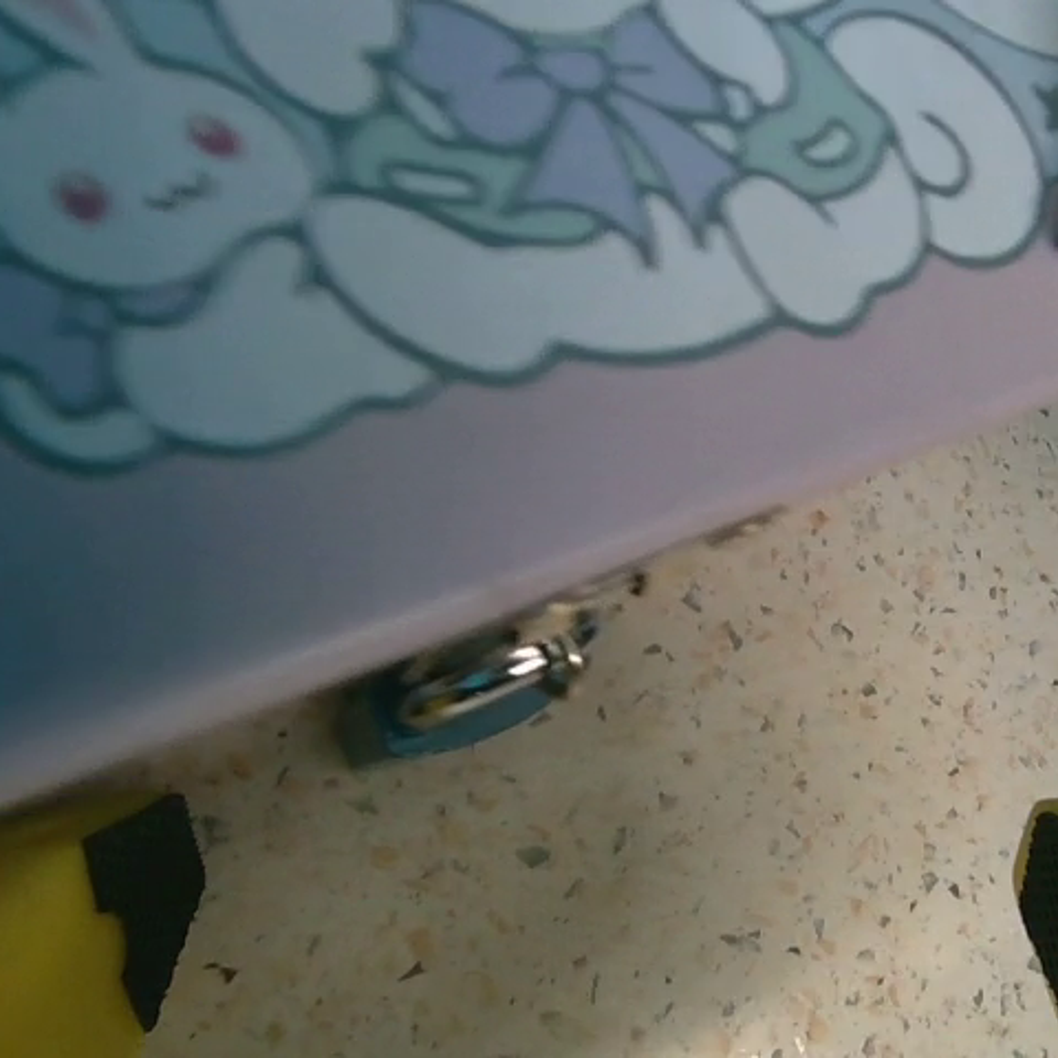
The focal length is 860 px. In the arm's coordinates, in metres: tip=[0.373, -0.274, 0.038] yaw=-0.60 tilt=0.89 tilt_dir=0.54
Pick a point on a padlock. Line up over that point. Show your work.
Padlock: pixel (472, 684)
Spot straight below the gripper: (519, 835)
Offset right in the image ≈ -0.014 m
Offset up in the image ≈ 0.017 m
Image right, in the arm's axes = (cos(yaw), sin(yaw)) = (cos(-0.60), sin(-0.60)) = (0.825, -0.565)
Image up, in the arm's axes = (-sin(yaw), cos(yaw)) = (0.565, 0.825)
Move = offset right · image right + offset up · image up = -0.014 · (0.825, -0.565) + 0.017 · (0.565, 0.825) = (-0.002, 0.022) m
Target = tip + move = (0.373, -0.274) + (-0.002, 0.022) = (0.371, -0.252) m
Distance to move = √((-0.002)² + 0.022²) = 0.022 m
Lined up before moving (within 0.02 m)? 0.022 ≥ 0.02, so no
